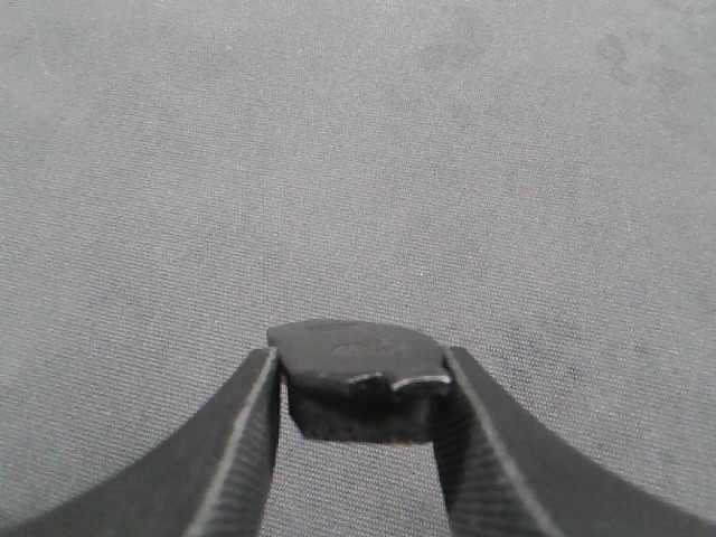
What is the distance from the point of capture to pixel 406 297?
0.290 metres

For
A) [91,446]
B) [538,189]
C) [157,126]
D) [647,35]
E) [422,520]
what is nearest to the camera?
[422,520]

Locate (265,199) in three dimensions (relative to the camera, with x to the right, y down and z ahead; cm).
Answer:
(-5.3, -2.9, 32.2)

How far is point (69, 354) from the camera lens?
0.943ft

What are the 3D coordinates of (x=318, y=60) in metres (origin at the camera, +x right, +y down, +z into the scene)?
(-0.026, -0.126, 0.369)

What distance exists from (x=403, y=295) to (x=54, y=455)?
0.186 metres

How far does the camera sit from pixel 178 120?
0.354 meters

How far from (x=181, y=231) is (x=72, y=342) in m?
0.081

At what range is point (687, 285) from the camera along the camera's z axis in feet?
0.940

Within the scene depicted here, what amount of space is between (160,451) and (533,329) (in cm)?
23.2

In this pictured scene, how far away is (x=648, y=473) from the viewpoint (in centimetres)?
24.8

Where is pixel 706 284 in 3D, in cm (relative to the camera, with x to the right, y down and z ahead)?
(17.9, 1.8, 28.6)

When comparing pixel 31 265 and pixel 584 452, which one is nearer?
pixel 584 452

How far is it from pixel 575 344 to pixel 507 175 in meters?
0.103

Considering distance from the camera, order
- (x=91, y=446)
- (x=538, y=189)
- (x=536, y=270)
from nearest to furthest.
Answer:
(x=91, y=446) < (x=536, y=270) < (x=538, y=189)

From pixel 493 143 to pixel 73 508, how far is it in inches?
12.03

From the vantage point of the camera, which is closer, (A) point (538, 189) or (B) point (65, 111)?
(A) point (538, 189)

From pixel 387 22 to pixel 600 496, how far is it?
1.202 ft

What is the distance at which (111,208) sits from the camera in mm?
326

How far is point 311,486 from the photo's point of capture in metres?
0.252

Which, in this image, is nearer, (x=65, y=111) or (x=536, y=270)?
(x=536, y=270)

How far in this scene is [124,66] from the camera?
0.378 meters

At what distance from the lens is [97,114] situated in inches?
14.21
